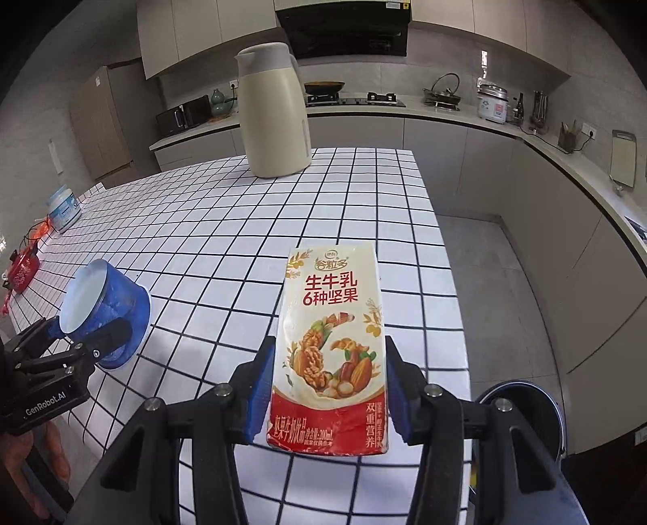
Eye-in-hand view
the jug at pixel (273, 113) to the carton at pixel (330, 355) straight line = 0.40 m
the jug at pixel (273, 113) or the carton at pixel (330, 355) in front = the carton
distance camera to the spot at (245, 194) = 0.40 m
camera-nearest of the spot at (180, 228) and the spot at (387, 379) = the spot at (387, 379)
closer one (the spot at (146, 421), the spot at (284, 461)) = the spot at (146, 421)
